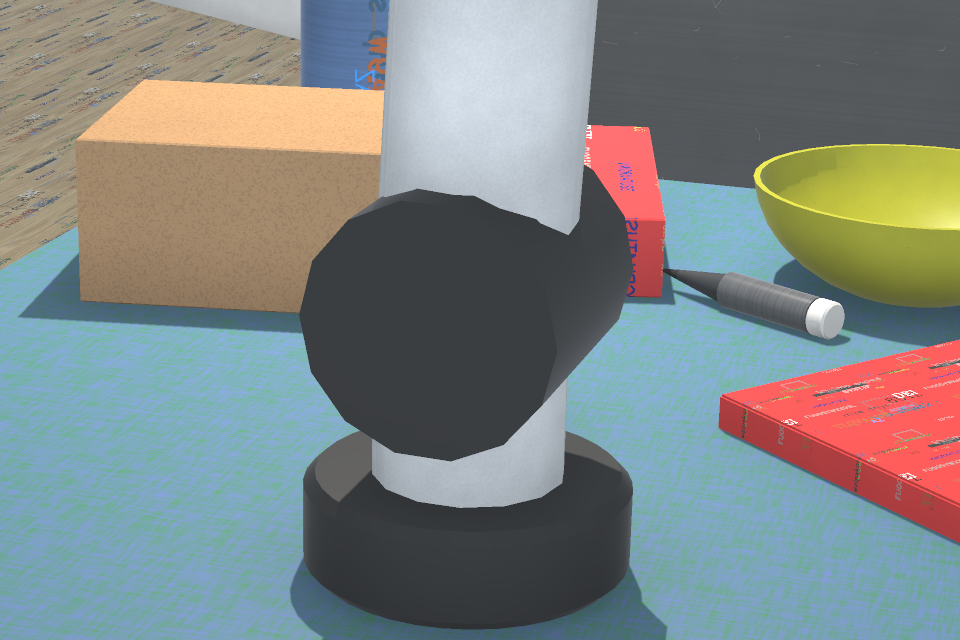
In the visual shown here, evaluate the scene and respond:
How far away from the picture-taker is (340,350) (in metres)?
0.747

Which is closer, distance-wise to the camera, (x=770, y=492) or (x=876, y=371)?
(x=770, y=492)

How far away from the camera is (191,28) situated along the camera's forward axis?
510.5cm

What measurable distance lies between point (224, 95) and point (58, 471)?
1.034ft

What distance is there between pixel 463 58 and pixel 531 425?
0.419 feet

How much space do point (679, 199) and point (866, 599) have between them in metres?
0.515

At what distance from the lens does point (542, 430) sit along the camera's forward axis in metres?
0.769

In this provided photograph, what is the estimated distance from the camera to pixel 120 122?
1085 mm

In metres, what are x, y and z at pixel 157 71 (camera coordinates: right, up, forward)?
(-0.654, 0.504, 4.677)

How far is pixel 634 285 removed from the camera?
1.103 meters

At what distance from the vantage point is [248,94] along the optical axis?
1.147m

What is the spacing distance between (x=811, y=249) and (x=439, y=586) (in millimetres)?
390

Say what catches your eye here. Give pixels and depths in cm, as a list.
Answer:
- marker [767,301]: 106.5 cm

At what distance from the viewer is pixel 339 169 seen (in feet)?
3.429

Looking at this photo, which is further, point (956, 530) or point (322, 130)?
point (322, 130)

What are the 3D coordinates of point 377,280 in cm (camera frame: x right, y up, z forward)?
(-3.3, 1.3, 73.6)

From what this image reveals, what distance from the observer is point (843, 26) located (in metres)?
1.463

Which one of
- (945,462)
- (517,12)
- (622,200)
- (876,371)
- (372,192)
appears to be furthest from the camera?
(622,200)
